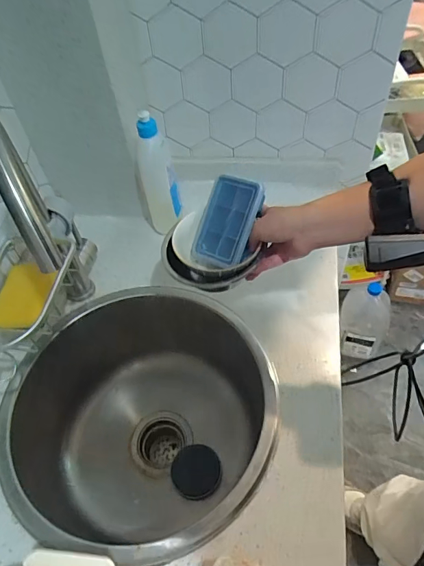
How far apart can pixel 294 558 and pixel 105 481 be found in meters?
0.35

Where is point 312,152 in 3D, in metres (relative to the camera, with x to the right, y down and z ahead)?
(0.188, -0.246, 0.807)

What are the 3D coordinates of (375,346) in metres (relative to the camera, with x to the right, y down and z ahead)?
(0.527, 0.206, 1.380)

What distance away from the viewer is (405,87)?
1.03 metres

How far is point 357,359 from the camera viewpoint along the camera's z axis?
137.1 centimetres

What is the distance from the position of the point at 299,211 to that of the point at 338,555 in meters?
0.38

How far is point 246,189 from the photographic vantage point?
0.54 meters

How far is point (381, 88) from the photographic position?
71.7cm

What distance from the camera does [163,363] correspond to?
80.9 centimetres

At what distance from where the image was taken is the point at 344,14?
60.9 cm

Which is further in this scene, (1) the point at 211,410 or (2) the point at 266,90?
(1) the point at 211,410

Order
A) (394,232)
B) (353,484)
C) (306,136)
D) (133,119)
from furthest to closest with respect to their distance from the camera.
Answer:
(353,484) > (306,136) > (133,119) > (394,232)

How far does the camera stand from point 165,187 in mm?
718

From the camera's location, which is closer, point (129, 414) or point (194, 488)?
point (194, 488)

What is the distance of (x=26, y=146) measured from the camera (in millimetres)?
715

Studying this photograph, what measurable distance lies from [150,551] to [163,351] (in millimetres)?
370

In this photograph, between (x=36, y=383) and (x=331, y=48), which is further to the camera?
(x=36, y=383)

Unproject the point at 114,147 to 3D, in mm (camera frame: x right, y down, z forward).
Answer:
(-167, -232, 723)

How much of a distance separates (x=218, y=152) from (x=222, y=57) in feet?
0.60

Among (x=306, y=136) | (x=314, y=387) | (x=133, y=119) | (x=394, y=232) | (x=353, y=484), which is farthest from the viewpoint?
(x=353, y=484)

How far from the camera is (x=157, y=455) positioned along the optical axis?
30.98 inches

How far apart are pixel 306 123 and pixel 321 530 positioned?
63.9cm

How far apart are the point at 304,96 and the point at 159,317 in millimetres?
456
